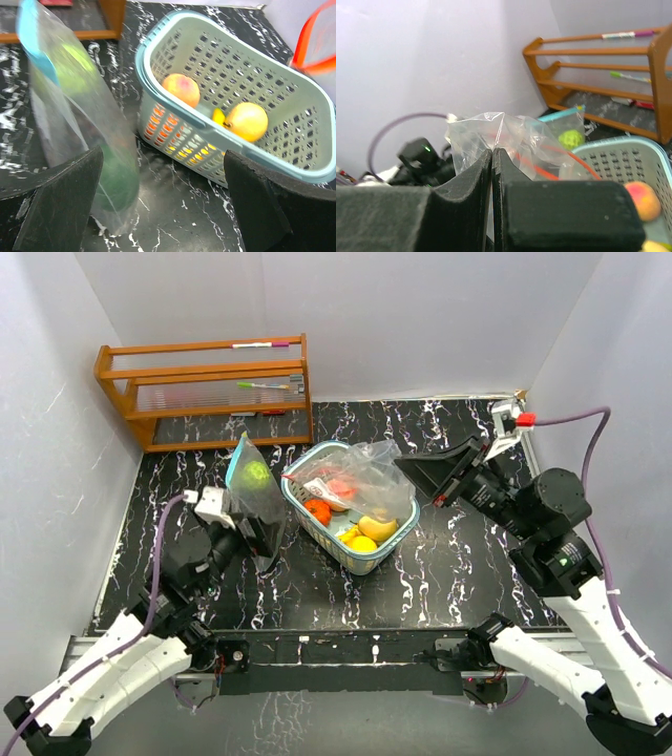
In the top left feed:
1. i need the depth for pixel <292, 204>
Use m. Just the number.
0.068
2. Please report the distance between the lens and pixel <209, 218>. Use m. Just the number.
0.355
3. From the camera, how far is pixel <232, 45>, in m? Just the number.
0.348
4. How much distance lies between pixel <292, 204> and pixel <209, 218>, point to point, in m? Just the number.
0.317
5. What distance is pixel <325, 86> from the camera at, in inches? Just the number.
26.5
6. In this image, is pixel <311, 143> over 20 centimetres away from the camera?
Yes.
